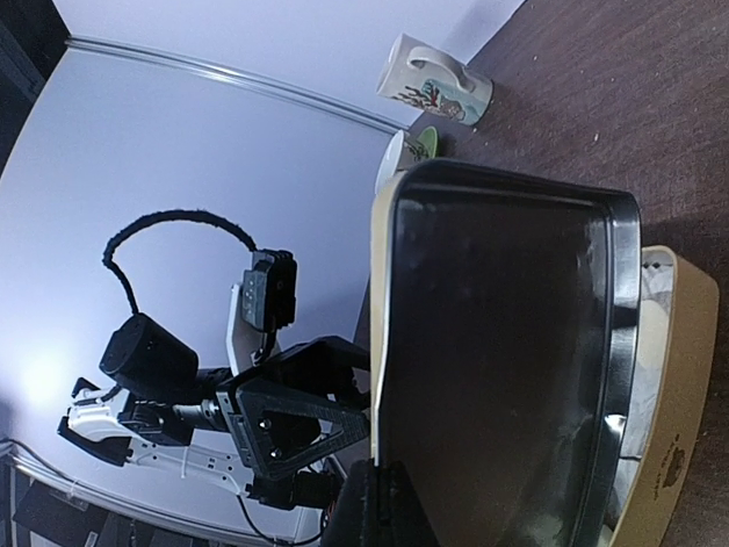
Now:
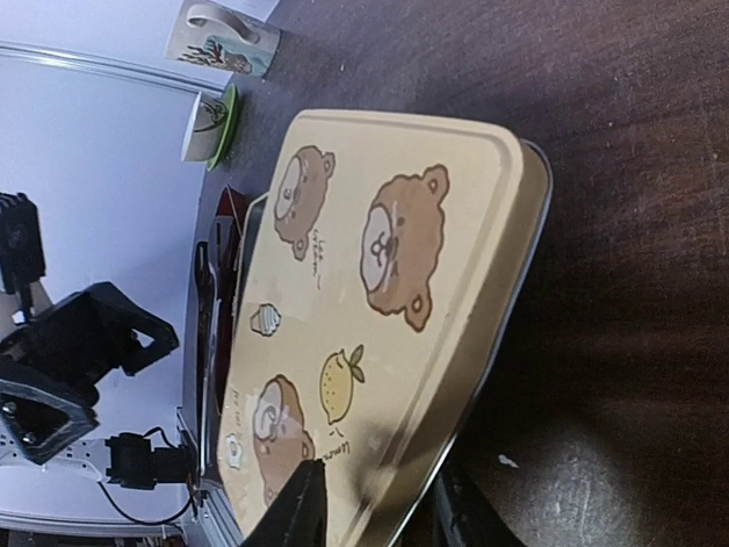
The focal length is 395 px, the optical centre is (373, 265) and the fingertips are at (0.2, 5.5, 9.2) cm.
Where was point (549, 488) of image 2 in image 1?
out of view
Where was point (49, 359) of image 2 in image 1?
[301, 387]
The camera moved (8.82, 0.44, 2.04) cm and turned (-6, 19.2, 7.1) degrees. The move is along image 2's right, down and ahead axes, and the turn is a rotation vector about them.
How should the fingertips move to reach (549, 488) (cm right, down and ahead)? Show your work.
Same point in image 1: out of view, so can't triangulate
Depth ≈ 10.3 cm
Right of the camera ≈ 5.6 cm
Down from the camera ≈ 7.1 cm
Offset = (right, down, depth) - fingertips = (5.6, 7.1, 10.3) - (0.2, 5.5, 9.2) = (5.4, 1.6, 1.1) cm
Between the fingers? no
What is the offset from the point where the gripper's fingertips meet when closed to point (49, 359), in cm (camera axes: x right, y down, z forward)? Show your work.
Same point in image 1: (301, 387)
Lens distortion: too large to triangulate
Depth ≈ 18.0 cm
Right of the camera ≈ -19.8 cm
Down from the camera ≈ 5.7 cm
Offset = (right, down, depth) - fingertips = (-19.8, 5.7, 18.0) - (0.2, 5.5, 9.2) = (-20.0, 0.2, 8.8) cm
Between the fingers? no
